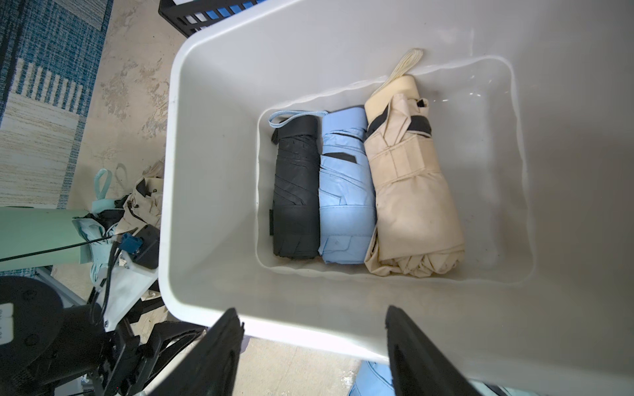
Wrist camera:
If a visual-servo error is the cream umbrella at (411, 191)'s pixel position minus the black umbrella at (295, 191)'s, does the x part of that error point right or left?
right
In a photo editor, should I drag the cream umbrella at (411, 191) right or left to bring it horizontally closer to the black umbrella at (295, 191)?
left
